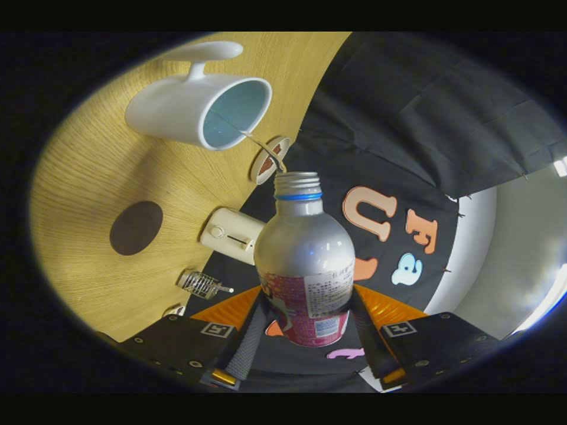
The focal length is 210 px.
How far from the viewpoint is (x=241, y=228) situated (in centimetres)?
41.0

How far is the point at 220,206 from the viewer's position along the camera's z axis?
0.487m

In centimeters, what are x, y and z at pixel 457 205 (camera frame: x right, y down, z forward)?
(131.3, -11.4, 115.0)

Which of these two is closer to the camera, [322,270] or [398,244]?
[322,270]

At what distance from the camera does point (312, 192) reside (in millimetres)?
104

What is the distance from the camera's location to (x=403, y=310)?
82 millimetres

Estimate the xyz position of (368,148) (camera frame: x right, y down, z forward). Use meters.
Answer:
(0.451, -0.470, 1.007)

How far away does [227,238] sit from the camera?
400mm

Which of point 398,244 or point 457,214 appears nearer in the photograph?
point 398,244

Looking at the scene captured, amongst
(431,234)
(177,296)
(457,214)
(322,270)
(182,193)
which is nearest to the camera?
(322,270)

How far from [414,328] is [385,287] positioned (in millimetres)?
849

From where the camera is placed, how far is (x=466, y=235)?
113.3cm

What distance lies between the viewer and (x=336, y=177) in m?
0.945

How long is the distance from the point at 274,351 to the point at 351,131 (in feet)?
4.464

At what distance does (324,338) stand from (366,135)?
113.7 cm

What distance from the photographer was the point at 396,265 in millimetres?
793

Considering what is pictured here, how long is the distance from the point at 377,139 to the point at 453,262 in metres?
1.208
